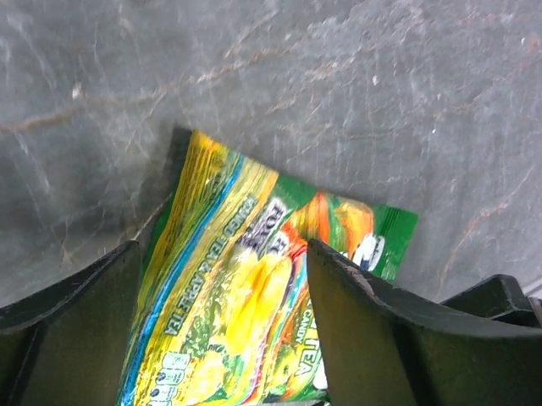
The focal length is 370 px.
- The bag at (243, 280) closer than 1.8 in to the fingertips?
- yes
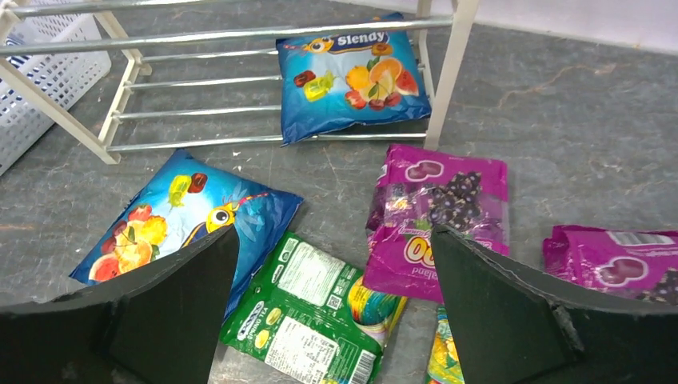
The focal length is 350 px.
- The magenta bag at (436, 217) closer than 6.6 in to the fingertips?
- no
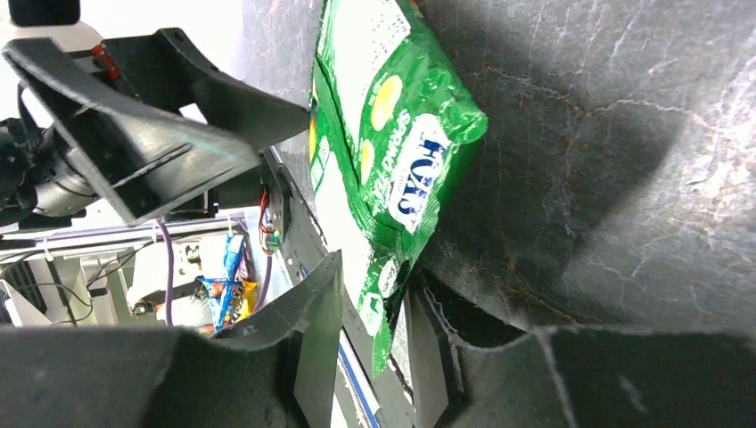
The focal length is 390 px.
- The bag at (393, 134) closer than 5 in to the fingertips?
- yes
